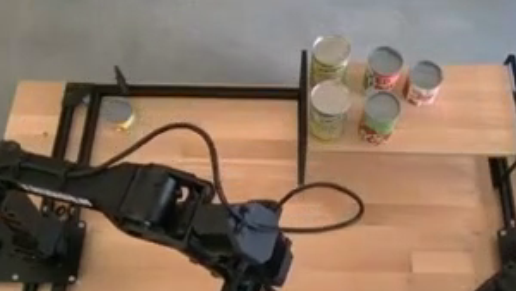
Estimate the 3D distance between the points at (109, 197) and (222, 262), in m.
0.15
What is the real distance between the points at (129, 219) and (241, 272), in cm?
15.2
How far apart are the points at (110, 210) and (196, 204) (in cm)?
8.8
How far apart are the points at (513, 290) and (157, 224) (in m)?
0.42
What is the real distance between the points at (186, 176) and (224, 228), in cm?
7.7
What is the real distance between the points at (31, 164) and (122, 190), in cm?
12.3
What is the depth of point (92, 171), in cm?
59.6
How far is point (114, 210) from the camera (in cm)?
56.2
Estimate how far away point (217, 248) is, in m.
0.58
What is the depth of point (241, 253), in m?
0.56
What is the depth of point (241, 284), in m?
0.68
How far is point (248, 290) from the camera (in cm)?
67.8
